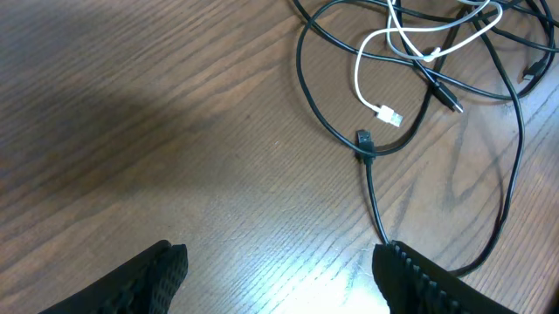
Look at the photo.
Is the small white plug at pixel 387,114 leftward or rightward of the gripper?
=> right
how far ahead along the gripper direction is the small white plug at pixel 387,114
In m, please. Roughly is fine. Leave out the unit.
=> 0.22
